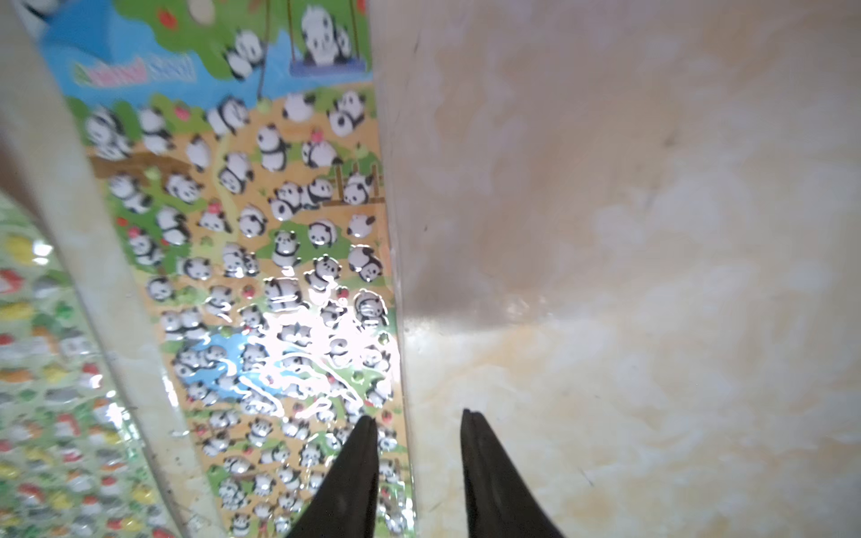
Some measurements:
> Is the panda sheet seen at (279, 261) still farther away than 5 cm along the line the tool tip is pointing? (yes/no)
no
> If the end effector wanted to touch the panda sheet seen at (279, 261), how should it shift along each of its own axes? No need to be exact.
Shift 5 cm to the left, 4 cm up and 4 cm forward.
